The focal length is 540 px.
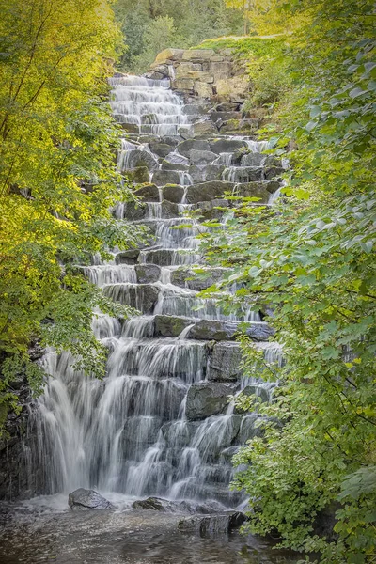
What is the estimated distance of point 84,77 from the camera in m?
9.69

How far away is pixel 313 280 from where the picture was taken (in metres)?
3.27

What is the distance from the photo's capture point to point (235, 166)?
21.2m

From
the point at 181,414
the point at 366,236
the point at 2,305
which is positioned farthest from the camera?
the point at 181,414

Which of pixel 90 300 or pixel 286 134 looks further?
pixel 90 300

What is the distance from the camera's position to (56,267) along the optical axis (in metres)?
8.16

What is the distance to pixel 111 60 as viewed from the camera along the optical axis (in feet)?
105

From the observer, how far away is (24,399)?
1062 centimetres

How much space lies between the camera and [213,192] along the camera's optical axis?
1862 centimetres

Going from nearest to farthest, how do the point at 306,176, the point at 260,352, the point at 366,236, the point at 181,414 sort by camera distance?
1. the point at 366,236
2. the point at 306,176
3. the point at 260,352
4. the point at 181,414

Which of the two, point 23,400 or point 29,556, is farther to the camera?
point 23,400

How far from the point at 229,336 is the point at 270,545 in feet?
16.4

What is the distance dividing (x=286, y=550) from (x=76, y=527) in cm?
314

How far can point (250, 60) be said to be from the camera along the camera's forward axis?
1072 inches

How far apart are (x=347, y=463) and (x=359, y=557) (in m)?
0.95

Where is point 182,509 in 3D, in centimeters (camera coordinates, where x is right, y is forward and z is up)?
(-8, 876, -368)

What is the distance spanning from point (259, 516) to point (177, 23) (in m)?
41.7

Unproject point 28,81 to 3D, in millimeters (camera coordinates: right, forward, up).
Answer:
(-2478, 8406, 3122)

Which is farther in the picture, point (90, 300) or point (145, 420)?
point (145, 420)

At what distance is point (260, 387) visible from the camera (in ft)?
32.1

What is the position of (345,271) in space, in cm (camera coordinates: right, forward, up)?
(93, 318, 6)

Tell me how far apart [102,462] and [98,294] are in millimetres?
3867

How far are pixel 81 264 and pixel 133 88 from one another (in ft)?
56.3
